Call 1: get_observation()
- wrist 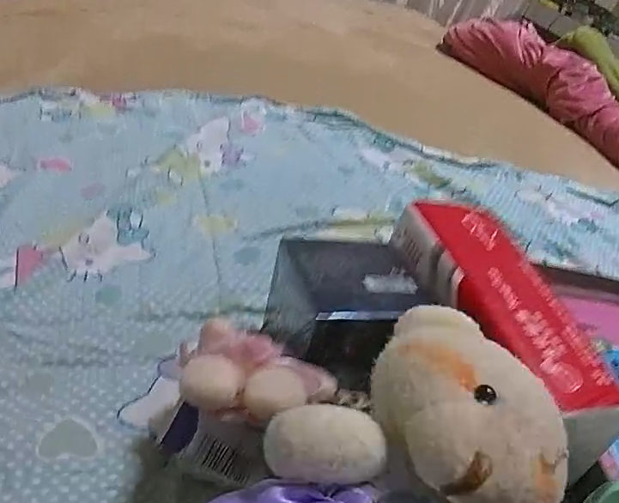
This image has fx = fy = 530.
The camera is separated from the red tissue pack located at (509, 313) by 25.6 cm.
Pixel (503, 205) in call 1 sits 58.7 cm from the camera.
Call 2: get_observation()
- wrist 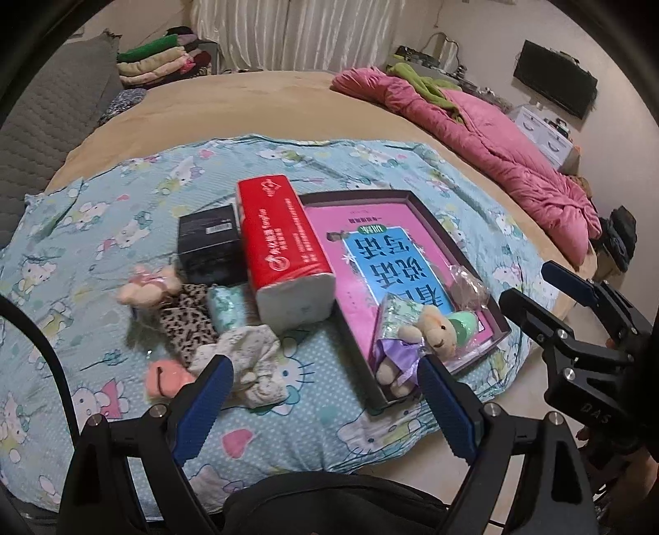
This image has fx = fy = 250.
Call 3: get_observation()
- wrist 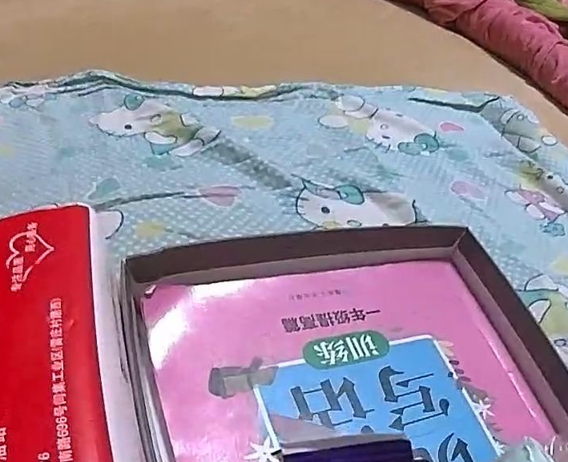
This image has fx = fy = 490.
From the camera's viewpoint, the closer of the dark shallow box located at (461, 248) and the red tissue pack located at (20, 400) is the red tissue pack.
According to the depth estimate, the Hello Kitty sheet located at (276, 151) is 42.1 cm from the camera.
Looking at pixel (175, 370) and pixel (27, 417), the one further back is pixel (175, 370).
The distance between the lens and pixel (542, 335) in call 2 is 9.8 cm.
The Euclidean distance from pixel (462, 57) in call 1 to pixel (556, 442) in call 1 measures 126.7 cm.
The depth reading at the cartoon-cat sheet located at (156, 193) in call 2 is 37.4 cm.
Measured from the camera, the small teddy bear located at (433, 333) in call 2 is 22.6 cm away.
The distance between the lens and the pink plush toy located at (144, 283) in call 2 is 19.9 cm.
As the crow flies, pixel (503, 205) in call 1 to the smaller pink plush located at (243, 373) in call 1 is 47.3 cm.
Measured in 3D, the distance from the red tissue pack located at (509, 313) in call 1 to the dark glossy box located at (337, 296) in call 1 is 8.9 cm.
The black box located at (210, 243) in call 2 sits 25.4 cm from the camera.
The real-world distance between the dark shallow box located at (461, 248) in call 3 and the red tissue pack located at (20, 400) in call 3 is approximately 28.5 cm.
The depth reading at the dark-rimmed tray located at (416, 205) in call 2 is 42.1 cm.
